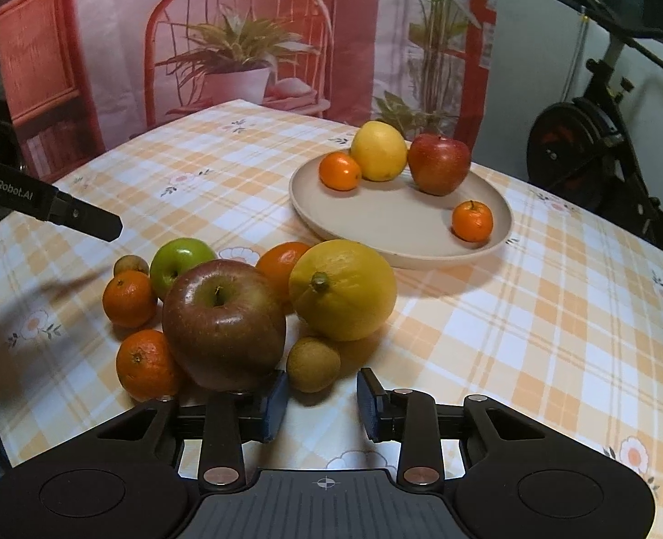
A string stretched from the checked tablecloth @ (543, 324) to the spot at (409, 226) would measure 13 cm.
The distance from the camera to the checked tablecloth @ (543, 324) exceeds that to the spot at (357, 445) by 6 cm.
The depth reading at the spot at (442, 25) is 68 cm.
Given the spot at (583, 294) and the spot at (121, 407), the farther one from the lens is the spot at (583, 294).
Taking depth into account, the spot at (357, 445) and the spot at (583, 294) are 23 cm apart.
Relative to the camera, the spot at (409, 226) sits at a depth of 28 cm.
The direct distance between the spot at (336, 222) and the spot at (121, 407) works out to 21 cm.
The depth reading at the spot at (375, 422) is 9 cm.
